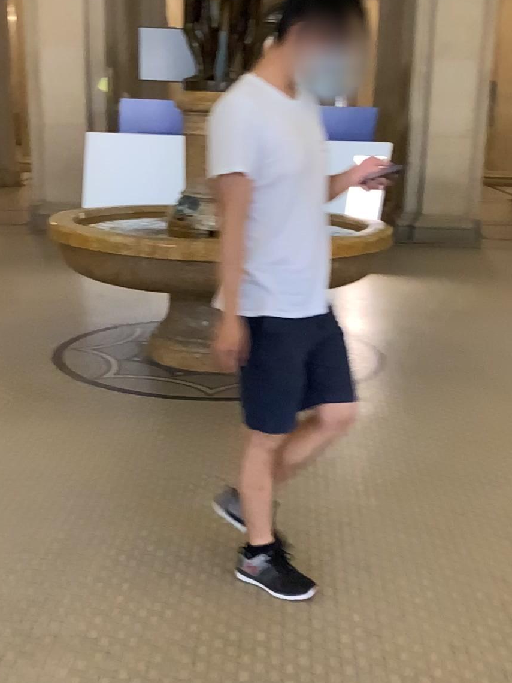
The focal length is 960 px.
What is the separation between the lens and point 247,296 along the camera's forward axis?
262 cm

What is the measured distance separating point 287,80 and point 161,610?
5.05ft

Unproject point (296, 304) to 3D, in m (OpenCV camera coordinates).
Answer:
(0.11, -0.10, 2.67)

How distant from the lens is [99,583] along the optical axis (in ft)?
9.67

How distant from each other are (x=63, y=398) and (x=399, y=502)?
1.89 metres

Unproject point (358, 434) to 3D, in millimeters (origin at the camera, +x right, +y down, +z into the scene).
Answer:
(463, 420, 4268)

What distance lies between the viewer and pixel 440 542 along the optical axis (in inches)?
128

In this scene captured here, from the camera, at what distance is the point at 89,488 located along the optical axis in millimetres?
3680

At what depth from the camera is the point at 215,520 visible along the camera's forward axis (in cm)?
343

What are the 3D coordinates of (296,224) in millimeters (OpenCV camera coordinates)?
(111, -318, 2629)

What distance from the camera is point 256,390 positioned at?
2.68m

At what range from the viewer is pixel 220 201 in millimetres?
2458

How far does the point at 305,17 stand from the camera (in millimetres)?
2503

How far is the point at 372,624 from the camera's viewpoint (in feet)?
8.93
